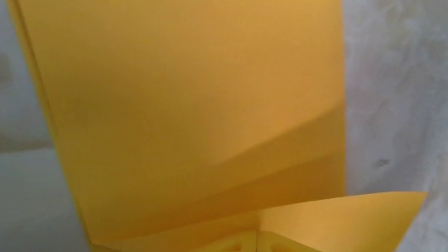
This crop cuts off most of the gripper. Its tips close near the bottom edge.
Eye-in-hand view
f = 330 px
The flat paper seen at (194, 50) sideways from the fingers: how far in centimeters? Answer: 1.7 left
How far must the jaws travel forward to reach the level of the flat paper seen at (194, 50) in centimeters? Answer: 1.6
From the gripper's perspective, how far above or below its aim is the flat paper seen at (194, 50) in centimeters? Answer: 5.3 up
